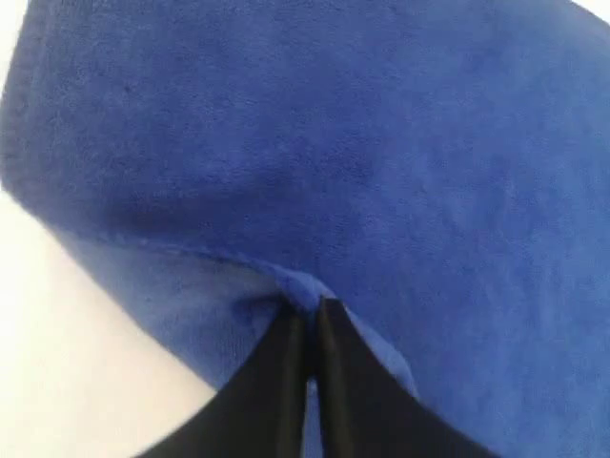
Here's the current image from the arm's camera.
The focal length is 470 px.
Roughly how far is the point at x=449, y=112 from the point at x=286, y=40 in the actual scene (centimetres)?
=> 7.8 centimetres.
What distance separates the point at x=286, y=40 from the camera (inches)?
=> 6.7 inches.
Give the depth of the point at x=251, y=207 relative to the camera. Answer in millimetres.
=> 167 millimetres.
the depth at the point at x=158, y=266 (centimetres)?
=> 15.3 centimetres.
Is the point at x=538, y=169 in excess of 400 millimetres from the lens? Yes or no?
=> No.
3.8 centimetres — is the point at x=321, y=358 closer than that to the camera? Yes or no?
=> No.
